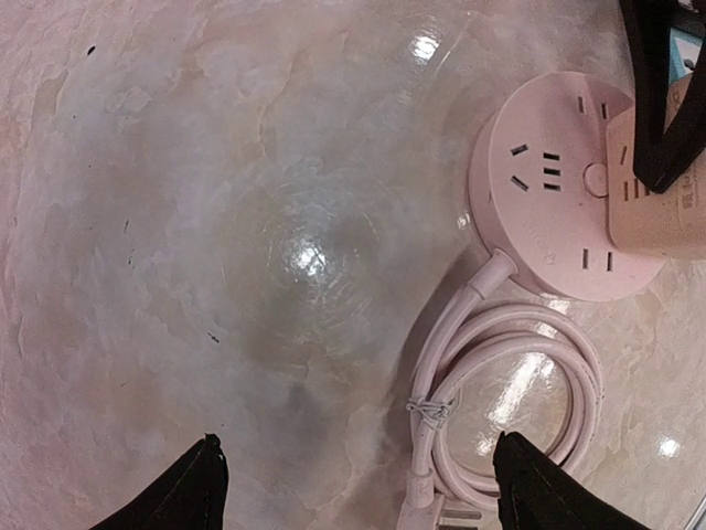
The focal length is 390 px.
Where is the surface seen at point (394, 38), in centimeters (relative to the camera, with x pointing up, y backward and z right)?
(11.3, -17.1, 2.0)

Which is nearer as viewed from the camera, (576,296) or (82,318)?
(576,296)

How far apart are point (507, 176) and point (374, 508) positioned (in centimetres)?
16.2

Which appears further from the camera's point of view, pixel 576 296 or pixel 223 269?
pixel 223 269

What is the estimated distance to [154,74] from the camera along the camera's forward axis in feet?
0.571

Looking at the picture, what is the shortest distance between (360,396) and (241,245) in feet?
0.281

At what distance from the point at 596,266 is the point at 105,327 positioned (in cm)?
23.0

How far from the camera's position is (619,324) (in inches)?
6.42

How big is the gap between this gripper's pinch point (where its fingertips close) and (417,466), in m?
0.071

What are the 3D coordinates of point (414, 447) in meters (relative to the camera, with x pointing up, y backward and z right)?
(-0.077, -0.153, 0.026)

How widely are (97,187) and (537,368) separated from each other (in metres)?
0.239

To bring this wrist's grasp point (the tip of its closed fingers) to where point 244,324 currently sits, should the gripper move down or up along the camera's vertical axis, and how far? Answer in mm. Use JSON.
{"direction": "up", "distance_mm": 25}

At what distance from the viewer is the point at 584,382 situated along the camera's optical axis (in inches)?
6.23

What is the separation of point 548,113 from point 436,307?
0.096 meters

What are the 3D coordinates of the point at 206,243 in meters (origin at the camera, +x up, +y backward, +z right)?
(0.010, -0.170, -0.068)

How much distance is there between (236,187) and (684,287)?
24.2 cm

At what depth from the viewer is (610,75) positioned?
16.7 cm

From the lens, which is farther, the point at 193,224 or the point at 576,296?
the point at 193,224

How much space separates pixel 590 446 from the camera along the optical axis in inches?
6.36

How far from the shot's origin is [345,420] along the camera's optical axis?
166mm

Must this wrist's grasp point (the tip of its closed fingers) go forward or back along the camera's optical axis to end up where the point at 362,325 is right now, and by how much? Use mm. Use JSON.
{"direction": "forward", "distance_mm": 73}

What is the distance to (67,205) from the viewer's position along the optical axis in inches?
6.83

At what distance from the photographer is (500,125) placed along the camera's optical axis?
0.455ft

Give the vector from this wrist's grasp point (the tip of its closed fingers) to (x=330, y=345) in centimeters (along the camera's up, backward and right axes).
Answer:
(1.6, -7.3, -1.2)

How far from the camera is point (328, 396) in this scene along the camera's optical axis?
166mm
